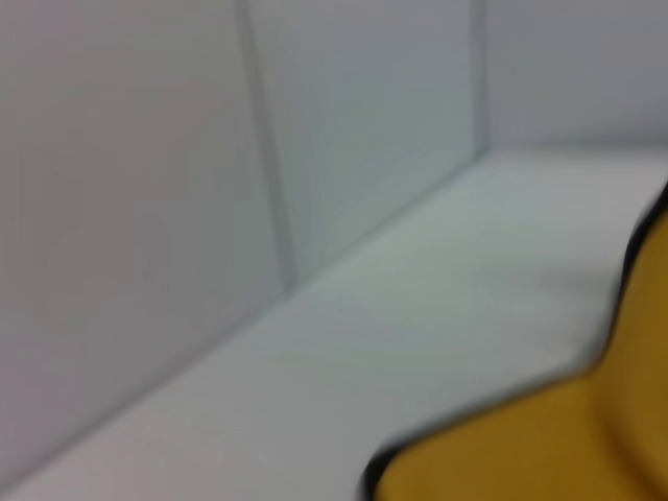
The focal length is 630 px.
In this photo, of the spot at pixel [526, 64] and the spot at pixel [27, 123], the more distant one is the spot at pixel [526, 64].
The distance between the camera and the spot at pixel [200, 432] comes out to 46.9 cm.
Comparing the spot at pixel [177, 382] with the spot at pixel [354, 238], the nearer to the camera is the spot at pixel [177, 382].
Comparing how far the spot at pixel [324, 66] and the spot at pixel [519, 370] are from the camera, the farther is the spot at pixel [324, 66].
Between the spot at pixel [324, 66] and the spot at pixel [354, 238], the distance is 18.3 cm.
